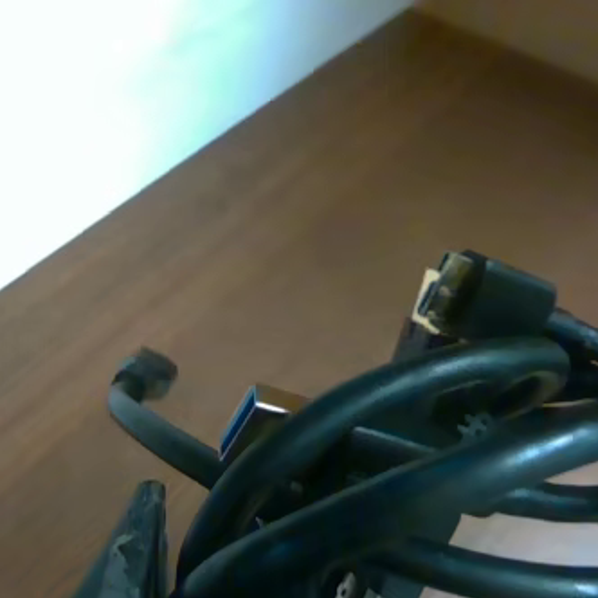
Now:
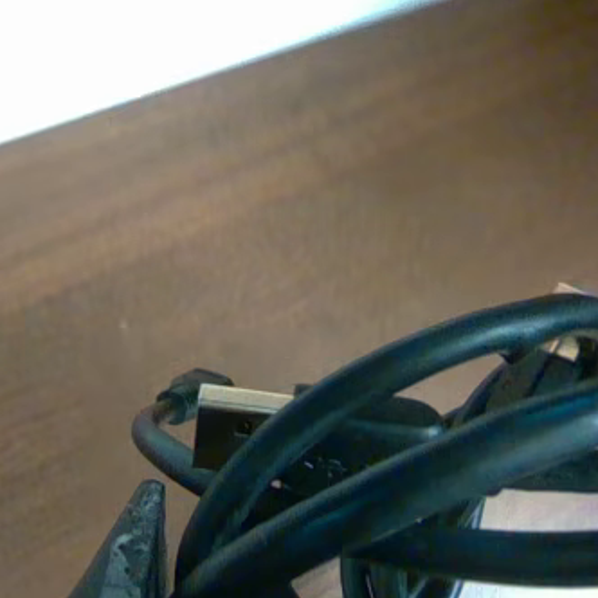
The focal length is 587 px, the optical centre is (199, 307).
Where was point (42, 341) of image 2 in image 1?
[42, 500]
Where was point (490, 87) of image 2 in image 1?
[385, 135]
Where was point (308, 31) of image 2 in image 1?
[209, 135]
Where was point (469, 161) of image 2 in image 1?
[388, 206]
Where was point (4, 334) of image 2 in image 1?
[4, 504]
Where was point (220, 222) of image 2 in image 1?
[180, 332]
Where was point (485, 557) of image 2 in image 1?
on the gripper
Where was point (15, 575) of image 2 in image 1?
out of view
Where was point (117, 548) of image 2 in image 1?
on the gripper
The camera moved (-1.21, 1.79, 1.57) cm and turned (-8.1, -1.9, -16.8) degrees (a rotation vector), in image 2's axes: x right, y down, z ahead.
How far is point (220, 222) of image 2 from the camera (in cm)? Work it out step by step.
Match in image 1: (180, 332)
Lens distortion: small
With the camera's turn undone = (180, 332) rotated by (8.1, 1.9, 16.8) degrees = (205, 246)
Parallax in y = 246 - 222 = 24 px
Pixels from centre = 246 - 307 = -61 px
Depth = (focal length * move down - pixels from centre * move ahead) / parallax = (587 * 1.79 - (-61) * 1.57) / 24 = (1050.73 - (-95.77)) / 24 = 1146.5 / 24 = 47.8 cm
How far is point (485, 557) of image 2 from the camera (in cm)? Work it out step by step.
Match in image 1: it moves with the camera, so can't triangulate
Depth by eye ≈ 7.8 cm
